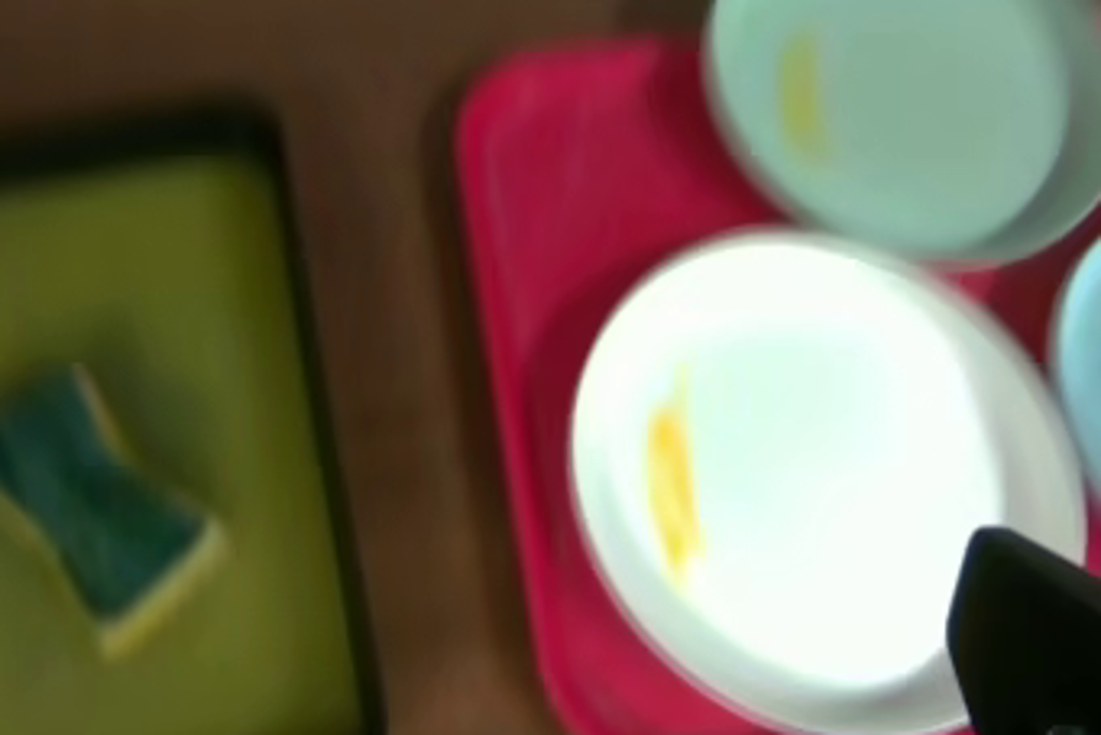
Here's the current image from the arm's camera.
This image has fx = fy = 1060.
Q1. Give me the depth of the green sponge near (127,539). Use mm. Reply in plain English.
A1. The distance between the lens and the green sponge near (127,539) is 362 millimeters.

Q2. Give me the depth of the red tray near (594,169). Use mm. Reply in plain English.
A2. The distance between the lens and the red tray near (594,169) is 470 millimeters.

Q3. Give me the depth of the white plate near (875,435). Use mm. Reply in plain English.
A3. The distance between the lens and the white plate near (875,435) is 411 millimeters.

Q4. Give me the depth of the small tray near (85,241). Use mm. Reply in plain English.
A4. The distance between the lens and the small tray near (85,241) is 445 millimeters.

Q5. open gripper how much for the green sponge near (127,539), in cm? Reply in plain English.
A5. The green sponge near (127,539) is approximately 4.6 centimeters in width.

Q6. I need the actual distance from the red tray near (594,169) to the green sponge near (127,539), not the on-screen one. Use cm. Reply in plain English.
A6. From the red tray near (594,169) to the green sponge near (127,539) it is 24.6 centimeters.

